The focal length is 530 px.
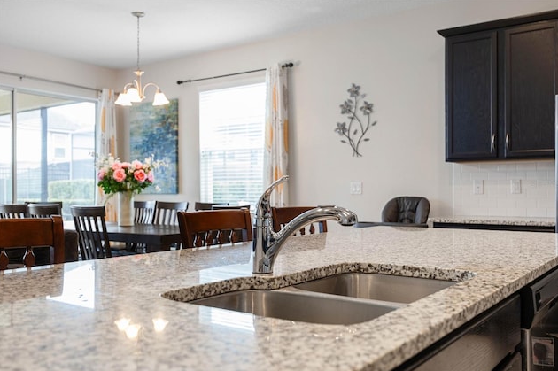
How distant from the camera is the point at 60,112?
6.69m

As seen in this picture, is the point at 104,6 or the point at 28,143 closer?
the point at 104,6

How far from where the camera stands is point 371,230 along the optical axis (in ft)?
7.68

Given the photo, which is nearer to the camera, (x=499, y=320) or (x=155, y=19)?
(x=499, y=320)

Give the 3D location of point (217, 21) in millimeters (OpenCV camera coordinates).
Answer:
(-605, -1610, 5160)

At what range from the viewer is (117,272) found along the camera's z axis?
4.13 ft

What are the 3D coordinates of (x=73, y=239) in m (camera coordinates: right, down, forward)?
(-1.37, 0.36, 3.52)

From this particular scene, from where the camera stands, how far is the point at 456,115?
419 cm

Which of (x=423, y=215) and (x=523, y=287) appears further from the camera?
(x=423, y=215)

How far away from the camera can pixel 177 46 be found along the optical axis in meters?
6.06

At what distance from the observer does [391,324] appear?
0.77m

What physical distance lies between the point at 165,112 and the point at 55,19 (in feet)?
6.23

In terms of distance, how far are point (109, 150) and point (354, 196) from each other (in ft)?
11.5

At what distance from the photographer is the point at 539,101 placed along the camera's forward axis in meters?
3.86

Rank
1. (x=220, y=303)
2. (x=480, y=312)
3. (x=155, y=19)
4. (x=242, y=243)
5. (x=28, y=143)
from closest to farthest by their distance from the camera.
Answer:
(x=480, y=312) → (x=220, y=303) → (x=242, y=243) → (x=155, y=19) → (x=28, y=143)

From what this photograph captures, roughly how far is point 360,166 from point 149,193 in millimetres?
3048

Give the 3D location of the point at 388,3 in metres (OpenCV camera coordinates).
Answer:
(0.98, -1.63, 4.73)

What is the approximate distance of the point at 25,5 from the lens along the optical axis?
4.71m

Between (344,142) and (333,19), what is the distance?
1214mm

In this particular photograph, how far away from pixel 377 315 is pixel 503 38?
11.6 feet

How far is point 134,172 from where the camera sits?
445 cm

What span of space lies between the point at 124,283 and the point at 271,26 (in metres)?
4.60

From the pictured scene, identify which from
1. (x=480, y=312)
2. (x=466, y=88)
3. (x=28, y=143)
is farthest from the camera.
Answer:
(x=28, y=143)
